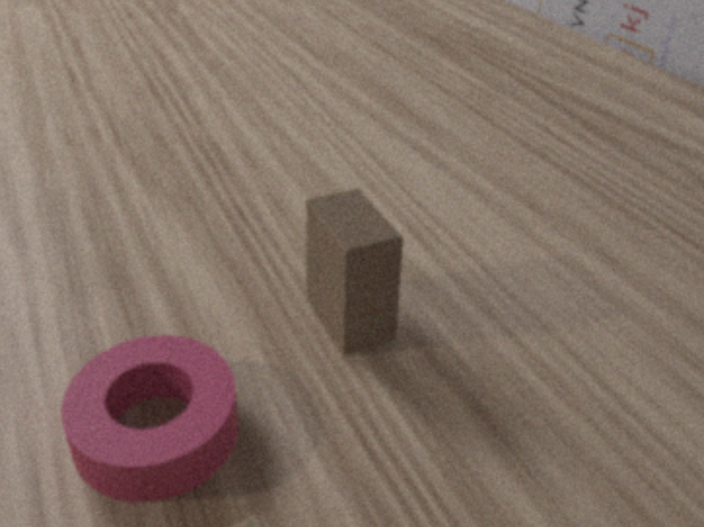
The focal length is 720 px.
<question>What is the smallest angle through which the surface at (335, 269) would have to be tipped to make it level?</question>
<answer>Roughly 90°.</answer>
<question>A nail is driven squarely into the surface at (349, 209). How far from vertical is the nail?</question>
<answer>Roughly 0°.</answer>
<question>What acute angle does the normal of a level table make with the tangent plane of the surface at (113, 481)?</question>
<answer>Roughly 0°.</answer>
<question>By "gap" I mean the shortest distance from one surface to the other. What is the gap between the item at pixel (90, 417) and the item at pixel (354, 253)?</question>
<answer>Roughly 50 mm.</answer>
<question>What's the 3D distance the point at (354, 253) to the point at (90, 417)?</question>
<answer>Roughly 112 mm.</answer>
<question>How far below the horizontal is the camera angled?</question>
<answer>Roughly 37°.</answer>
